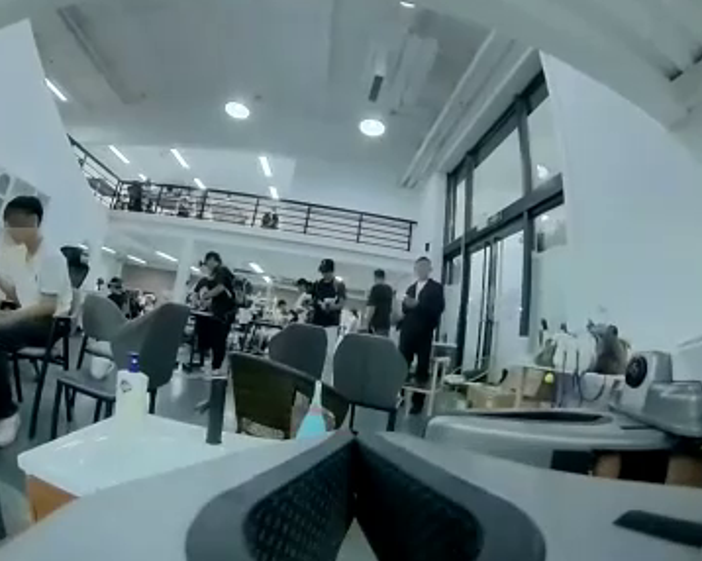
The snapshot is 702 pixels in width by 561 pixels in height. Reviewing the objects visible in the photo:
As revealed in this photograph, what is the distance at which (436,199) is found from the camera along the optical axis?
19.366 ft

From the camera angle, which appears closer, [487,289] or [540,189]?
[540,189]

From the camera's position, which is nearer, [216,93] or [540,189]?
[540,189]

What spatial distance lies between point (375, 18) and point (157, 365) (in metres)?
5.028

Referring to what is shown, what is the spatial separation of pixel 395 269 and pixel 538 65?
428.9cm

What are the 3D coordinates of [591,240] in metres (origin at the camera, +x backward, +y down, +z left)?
(-2.103, -0.348, -2.037)

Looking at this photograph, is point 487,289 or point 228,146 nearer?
point 487,289

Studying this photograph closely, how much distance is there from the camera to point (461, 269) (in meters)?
4.984

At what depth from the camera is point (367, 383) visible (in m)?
1.605

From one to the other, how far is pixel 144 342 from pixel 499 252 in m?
4.320

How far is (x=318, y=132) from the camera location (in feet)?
19.815

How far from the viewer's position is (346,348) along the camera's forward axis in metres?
1.649

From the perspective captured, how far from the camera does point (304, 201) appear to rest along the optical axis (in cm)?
638.4

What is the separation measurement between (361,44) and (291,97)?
1.772m

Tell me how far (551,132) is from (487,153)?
5.369 feet

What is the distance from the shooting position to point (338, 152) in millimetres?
6432

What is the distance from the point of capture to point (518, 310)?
3394mm

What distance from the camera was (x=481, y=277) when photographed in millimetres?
4403

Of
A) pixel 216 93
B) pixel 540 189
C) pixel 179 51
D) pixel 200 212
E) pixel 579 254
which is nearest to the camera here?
pixel 579 254

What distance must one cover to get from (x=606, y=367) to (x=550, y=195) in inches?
99.56

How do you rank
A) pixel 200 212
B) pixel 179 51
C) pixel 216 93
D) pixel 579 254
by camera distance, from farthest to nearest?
1. pixel 200 212
2. pixel 216 93
3. pixel 179 51
4. pixel 579 254

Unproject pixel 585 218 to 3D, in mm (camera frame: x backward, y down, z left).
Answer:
(-2183, -550, -2057)

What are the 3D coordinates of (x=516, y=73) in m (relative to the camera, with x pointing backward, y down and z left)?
(-3.271, -2.845, -2.264)
